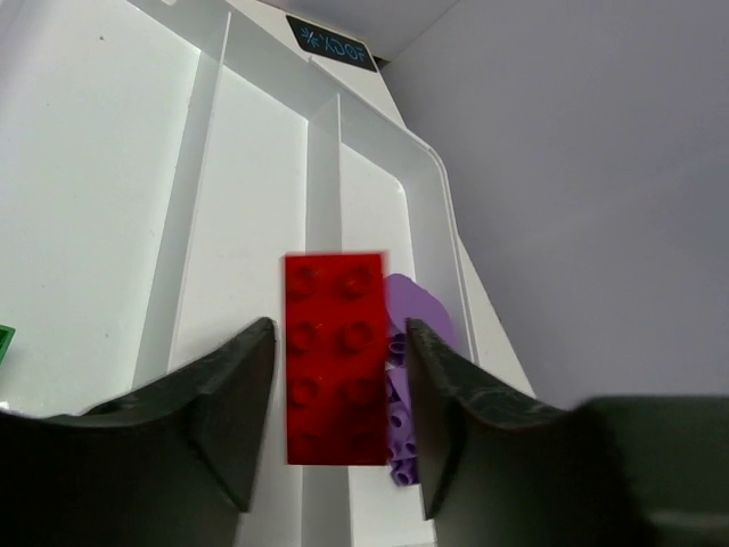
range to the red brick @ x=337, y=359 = 5.3 inches
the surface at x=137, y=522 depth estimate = 2.5 inches
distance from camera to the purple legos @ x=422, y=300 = 10.5 inches
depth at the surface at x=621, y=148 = 15.1 inches
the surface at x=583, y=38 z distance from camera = 15.2 inches
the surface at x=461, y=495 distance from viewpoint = 2.8 inches
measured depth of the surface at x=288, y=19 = 14.0 inches
